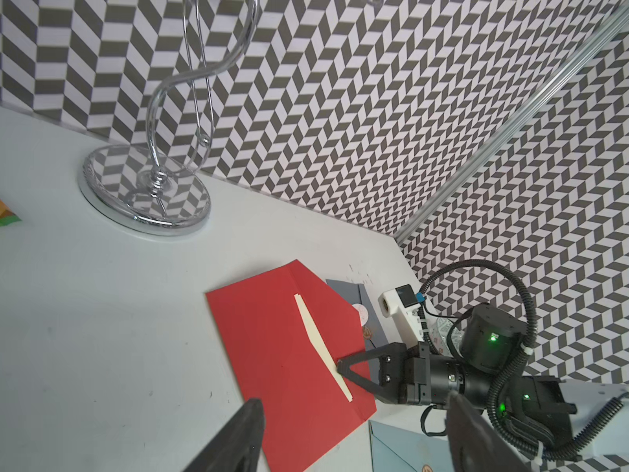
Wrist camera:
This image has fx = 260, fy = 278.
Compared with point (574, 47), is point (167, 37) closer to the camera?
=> Yes.
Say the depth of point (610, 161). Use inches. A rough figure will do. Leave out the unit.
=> 21
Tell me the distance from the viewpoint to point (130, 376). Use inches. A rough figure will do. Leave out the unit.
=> 10
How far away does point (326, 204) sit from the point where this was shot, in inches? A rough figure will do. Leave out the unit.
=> 28
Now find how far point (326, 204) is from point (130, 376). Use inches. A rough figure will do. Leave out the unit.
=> 21
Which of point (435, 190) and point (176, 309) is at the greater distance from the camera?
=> point (435, 190)
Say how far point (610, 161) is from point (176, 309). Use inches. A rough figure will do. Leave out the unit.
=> 35
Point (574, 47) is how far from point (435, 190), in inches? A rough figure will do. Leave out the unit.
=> 17
